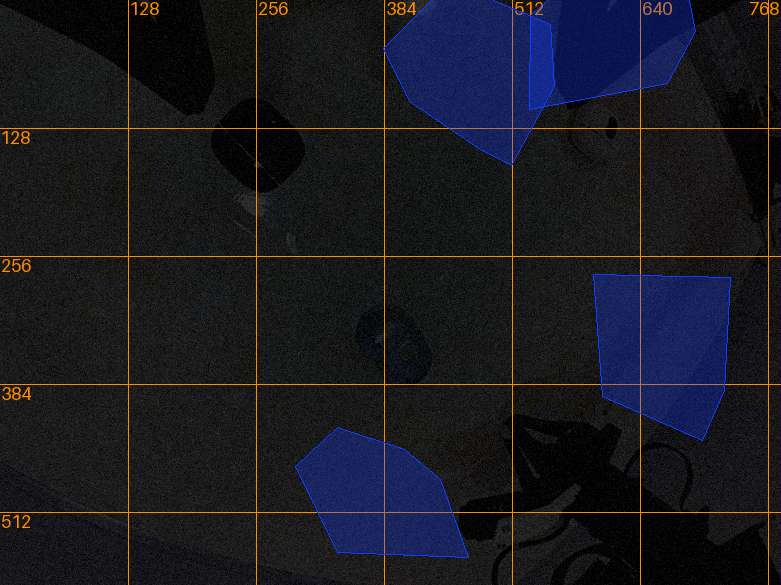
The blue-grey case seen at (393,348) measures 3.7 centimeters across.
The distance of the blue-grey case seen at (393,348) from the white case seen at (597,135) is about 22.8 centimeters.
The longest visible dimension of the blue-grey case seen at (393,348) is 6.2 centimeters.
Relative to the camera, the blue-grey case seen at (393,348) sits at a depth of 28.3 centimeters.
